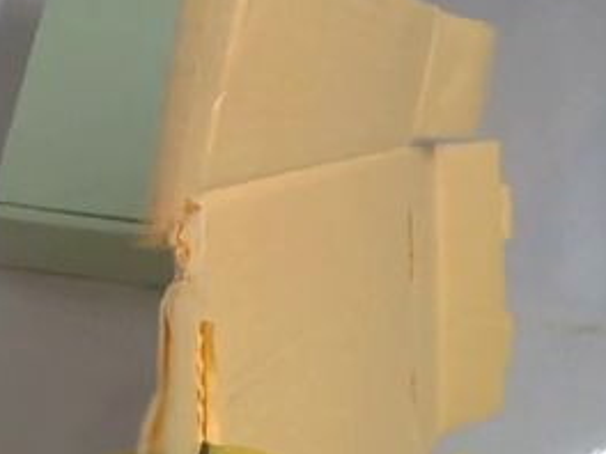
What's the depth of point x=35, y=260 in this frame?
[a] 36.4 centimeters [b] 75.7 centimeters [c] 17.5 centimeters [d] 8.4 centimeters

a

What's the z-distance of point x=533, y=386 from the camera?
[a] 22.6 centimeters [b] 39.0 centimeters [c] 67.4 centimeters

b

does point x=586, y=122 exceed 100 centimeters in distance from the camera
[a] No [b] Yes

a

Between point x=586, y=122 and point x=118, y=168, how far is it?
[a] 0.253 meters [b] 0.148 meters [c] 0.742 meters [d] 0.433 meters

a

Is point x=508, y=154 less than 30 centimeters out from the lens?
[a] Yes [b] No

b

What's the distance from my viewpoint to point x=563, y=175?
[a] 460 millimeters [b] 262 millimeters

a

